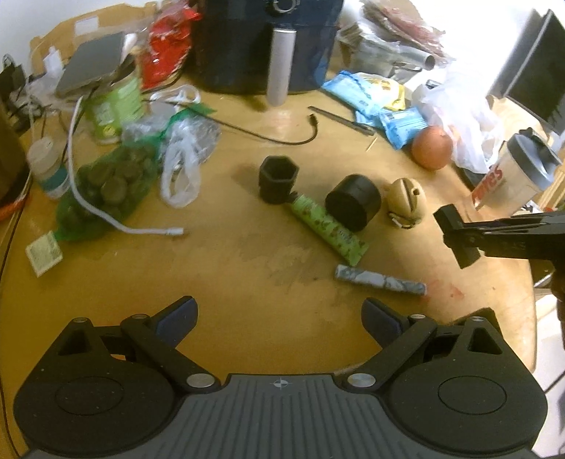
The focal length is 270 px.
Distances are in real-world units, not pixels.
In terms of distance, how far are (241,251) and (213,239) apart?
32 mm

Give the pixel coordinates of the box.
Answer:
(462, 250)

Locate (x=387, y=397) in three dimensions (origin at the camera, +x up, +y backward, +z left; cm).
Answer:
(-4.0, -5.3, -2.5)

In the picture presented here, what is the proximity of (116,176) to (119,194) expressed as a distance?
0.91 inches

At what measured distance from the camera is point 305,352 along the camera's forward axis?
0.227m

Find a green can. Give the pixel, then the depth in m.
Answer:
(114, 104), 0.276 m

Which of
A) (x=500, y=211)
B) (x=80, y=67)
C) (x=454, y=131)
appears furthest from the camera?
(x=454, y=131)

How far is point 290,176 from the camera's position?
0.973ft

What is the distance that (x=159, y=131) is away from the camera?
1.017ft

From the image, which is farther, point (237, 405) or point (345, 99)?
point (345, 99)

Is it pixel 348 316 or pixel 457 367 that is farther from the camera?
pixel 348 316

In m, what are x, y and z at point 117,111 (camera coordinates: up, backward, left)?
(0.158, -0.287, 0.216)

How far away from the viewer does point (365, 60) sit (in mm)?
447

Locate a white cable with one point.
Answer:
[100, 213]

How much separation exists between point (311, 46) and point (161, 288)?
0.396 m

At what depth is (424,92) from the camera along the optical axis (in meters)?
0.437

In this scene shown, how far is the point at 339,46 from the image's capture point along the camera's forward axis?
1.600ft

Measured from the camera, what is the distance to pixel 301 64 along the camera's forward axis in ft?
1.261

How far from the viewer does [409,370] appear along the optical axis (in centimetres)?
6.0

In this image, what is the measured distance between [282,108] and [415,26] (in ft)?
0.942

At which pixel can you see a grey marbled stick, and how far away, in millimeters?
(381,285), 266 millimeters
